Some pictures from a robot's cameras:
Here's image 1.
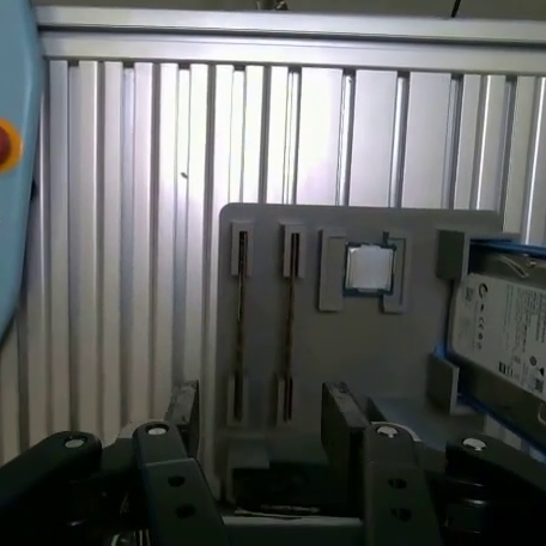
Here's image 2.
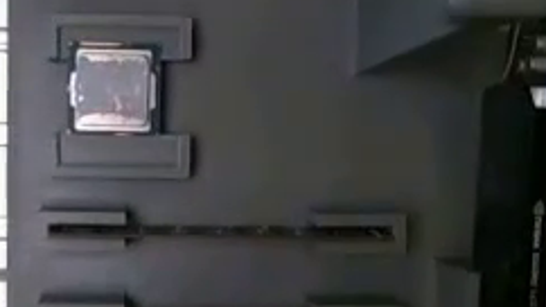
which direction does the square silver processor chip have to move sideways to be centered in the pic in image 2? Right
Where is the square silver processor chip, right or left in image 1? Right
